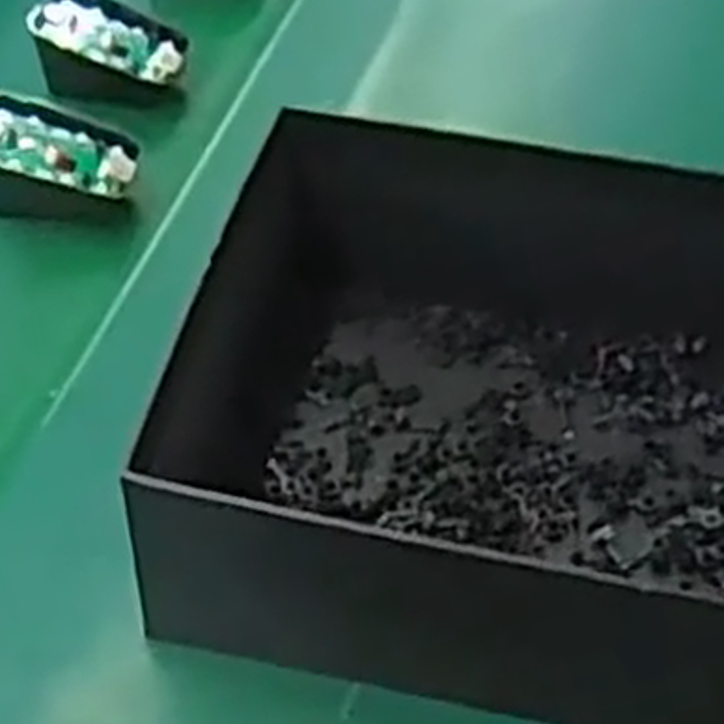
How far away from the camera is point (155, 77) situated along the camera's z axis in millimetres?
650

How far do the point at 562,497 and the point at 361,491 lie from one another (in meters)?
0.071

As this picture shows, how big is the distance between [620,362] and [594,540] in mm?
83

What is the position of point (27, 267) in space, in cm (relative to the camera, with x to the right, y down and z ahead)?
(-14.8, -4.1, 62.4)

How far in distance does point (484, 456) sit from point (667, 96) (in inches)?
9.51

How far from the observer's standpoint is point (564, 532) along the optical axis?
0.487 m

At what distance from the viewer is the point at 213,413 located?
1.533 ft

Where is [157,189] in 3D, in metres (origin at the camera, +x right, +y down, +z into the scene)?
(-0.091, -0.076, 0.635)

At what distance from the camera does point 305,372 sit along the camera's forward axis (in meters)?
0.536

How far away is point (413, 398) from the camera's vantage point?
0.530 m

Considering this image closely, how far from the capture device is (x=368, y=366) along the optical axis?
1.780 ft

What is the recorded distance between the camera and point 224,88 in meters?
0.664

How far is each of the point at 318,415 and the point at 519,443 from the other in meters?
0.075

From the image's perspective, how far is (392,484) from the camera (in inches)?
19.63

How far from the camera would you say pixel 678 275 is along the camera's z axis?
0.556 meters

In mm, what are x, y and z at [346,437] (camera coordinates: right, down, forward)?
(-6, 28, 515)

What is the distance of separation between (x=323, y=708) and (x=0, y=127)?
28.5 centimetres
